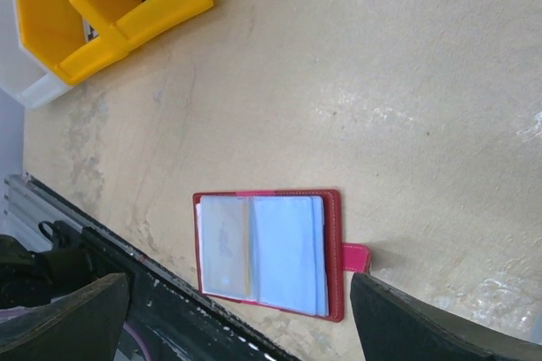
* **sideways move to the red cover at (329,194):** 68 mm to the right
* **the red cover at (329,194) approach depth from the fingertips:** 129 mm
